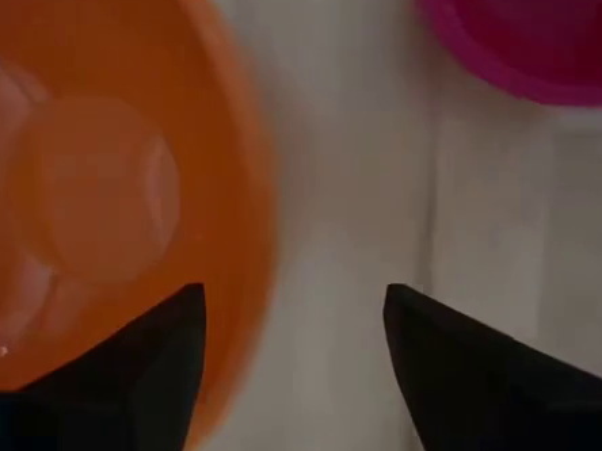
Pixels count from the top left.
Input: Which is farther away in this picture, the surface at (537, 294) or the surface at (475, 359)?
1: the surface at (475, 359) 2: the surface at (537, 294)
Output: 2: the surface at (537, 294)
Input: Depth estimate for the surface at (156, 313), please.
1: 6.9 inches 2: 2.3 inches 3: 4.8 inches 4: 3.3 inches
Output: 4: 3.3 inches
Input: Work out how far the surface at (137, 221) is from the camera's viewpoint.
1: 16.8 inches 2: 11.6 inches 3: 8.0 inches 4: 24.4 inches
Output: 3: 8.0 inches
Input: From where this photo was taken, how far away is the surface at (129, 148)?
1: 7.8 inches 2: 2.1 inches 3: 4.0 inches
Output: 1: 7.8 inches
